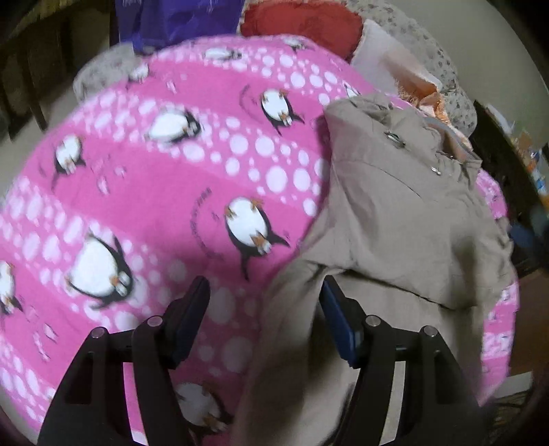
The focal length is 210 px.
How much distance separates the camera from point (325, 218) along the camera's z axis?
155 millimetres

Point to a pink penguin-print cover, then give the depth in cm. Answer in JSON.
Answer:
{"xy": [164, 191], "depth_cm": 14.5}

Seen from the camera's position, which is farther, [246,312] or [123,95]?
[123,95]

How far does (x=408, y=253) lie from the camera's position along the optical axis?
0.460 ft

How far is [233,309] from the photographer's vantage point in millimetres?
131

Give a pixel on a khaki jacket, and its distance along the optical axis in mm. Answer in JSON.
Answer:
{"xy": [405, 233], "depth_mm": 143}

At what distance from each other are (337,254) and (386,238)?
1.74 inches

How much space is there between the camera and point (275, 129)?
0.20m

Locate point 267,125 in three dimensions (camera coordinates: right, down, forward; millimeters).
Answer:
(3, -99, 195)

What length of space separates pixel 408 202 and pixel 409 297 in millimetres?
82

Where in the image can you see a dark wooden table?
(25,74)

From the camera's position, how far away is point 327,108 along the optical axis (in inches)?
7.39

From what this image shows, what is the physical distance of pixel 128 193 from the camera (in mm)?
135

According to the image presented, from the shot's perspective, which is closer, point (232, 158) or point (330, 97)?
point (232, 158)

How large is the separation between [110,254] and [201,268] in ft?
0.21

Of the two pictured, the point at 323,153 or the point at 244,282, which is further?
the point at 323,153

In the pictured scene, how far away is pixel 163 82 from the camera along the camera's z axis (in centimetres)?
18.4

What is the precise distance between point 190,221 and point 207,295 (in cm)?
5.9

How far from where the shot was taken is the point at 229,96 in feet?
0.63

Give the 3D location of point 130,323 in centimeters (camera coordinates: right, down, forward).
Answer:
(-8.4, 6.2, 10.4)
